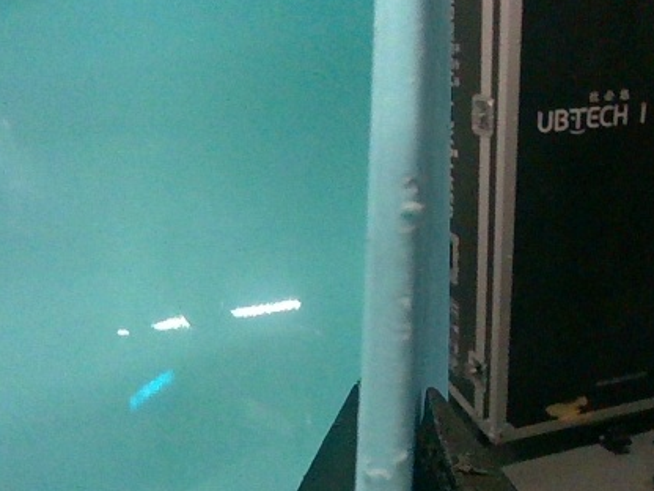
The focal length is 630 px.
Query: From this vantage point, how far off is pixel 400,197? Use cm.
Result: The depth is 6.8 centimetres.
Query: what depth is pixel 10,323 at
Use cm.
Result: Roughly 18.1 centimetres from the viewpoint.
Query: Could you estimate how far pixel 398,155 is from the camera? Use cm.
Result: The depth is 6.7 centimetres.
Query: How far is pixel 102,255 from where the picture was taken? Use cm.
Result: Pixel 102,255 sits about 17.7 centimetres away.
